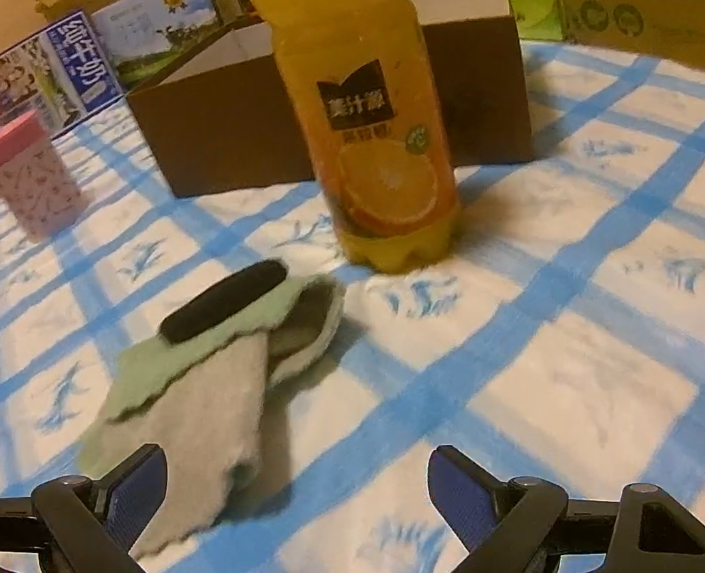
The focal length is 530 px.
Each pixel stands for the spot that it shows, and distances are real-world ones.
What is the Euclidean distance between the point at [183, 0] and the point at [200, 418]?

It comes to 925 millimetres.

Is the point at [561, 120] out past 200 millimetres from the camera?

yes

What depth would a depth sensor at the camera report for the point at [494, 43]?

Around 334 millimetres.

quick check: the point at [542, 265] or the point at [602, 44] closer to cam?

It's the point at [542, 265].

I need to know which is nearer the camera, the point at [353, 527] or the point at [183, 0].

The point at [353, 527] is closer to the camera.

